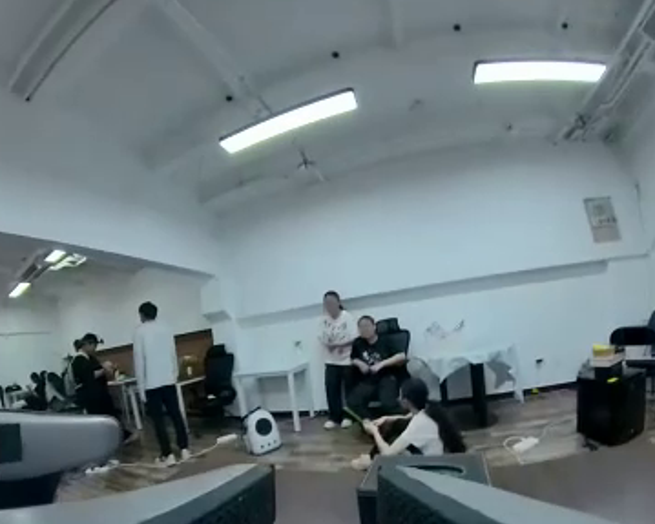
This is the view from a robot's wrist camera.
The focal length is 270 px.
For the spot at column 562, row 293 and the spot at column 267, row 163, which is farther from the camera?
1) the spot at column 267, row 163
2) the spot at column 562, row 293
Answer:
1
For the spot at column 548, row 433 and the spot at column 553, row 402, which is farther from the camera?
1) the spot at column 553, row 402
2) the spot at column 548, row 433
Answer:
1
For the spot at column 86, row 325 and the spot at column 404, row 294, which is farther from the camera?
1) the spot at column 86, row 325
2) the spot at column 404, row 294
Answer:
1
How far does the spot at column 261, row 355 lie from the point of view of this shot?
1) 1.04 m
2) 2.01 m
3) 7.50 m
4) 3.88 m
Answer:
4
